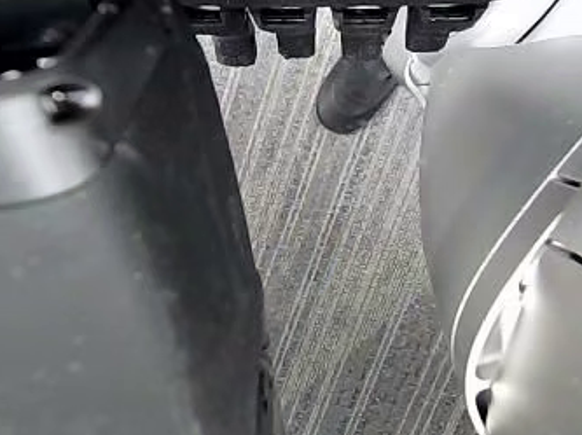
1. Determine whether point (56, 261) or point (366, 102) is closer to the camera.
point (56, 261)
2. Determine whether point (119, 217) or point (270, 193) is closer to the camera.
point (119, 217)
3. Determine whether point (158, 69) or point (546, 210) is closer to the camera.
point (158, 69)
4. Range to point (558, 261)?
10.7 cm
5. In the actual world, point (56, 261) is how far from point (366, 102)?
54.0 cm
